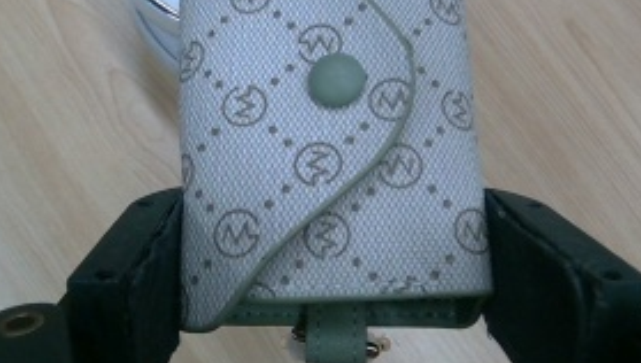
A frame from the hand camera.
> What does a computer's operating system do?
It manages the computer's hardware and lets other programs run on it.
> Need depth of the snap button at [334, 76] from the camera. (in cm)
8.6cm
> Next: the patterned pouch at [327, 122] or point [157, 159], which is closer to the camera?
The patterned pouch at [327, 122]
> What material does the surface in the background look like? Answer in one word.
Wood
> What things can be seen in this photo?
A patterned pouch, dark gripper fingers, part of a shiny rounded object, and a wood-look surface.
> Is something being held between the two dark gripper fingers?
Yes, the gripper fingers are on either side of a patterned pouch.
